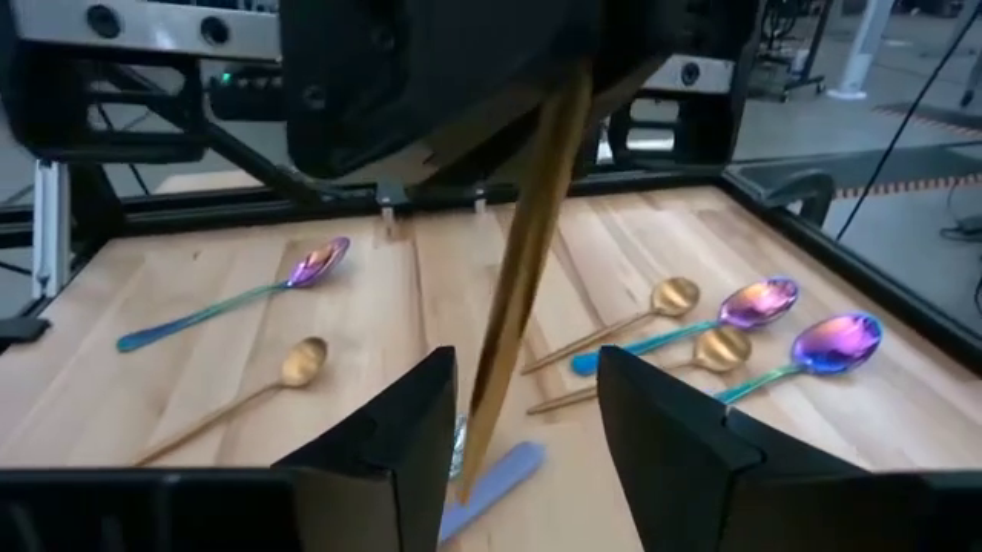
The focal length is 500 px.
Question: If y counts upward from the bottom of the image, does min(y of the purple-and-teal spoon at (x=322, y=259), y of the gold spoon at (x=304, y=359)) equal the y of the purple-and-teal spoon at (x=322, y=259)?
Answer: no

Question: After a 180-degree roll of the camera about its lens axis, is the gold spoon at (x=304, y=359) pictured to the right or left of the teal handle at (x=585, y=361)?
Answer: right

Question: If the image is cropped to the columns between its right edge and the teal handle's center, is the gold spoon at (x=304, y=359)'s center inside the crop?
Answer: no

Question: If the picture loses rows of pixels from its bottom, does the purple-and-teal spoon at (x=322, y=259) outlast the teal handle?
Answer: yes

